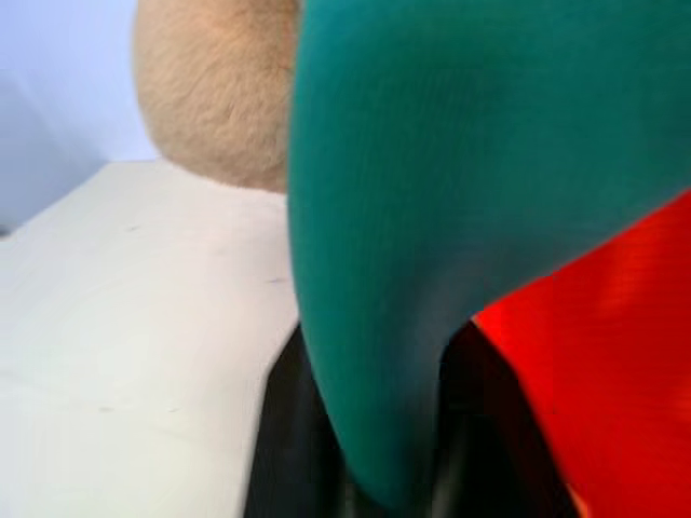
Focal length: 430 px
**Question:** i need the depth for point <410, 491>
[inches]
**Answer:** 2.4

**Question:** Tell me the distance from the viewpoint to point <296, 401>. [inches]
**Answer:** 2.4

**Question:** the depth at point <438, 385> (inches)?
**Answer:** 2.5

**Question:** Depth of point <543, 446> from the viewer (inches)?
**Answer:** 2.3

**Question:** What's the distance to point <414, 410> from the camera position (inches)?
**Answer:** 2.4

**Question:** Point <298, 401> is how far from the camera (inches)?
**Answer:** 2.4

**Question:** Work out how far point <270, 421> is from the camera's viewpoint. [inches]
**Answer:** 2.4

